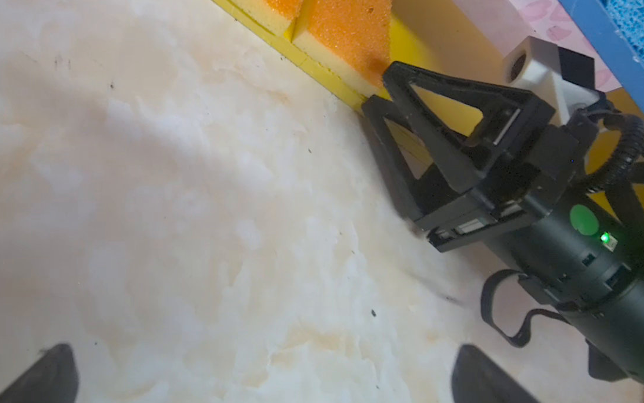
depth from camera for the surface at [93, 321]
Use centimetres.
15.0 centimetres.

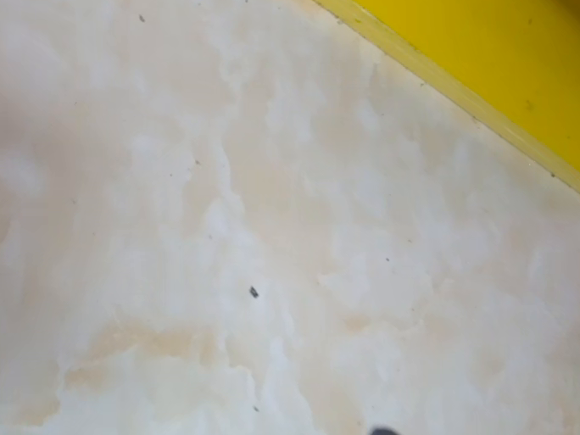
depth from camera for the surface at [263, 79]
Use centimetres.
23.1 centimetres.

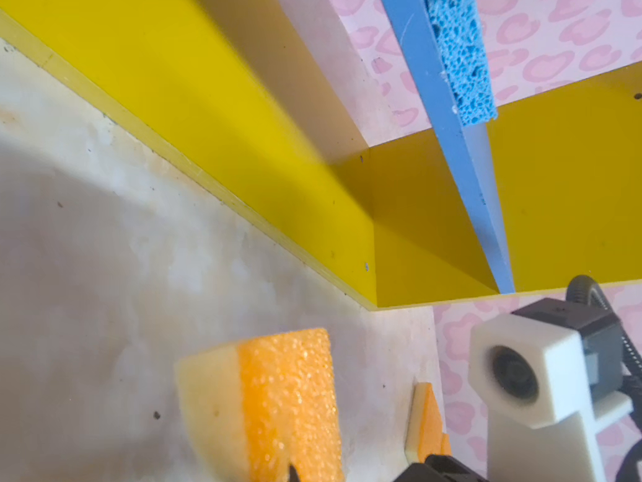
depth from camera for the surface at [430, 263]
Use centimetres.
46.6 centimetres.

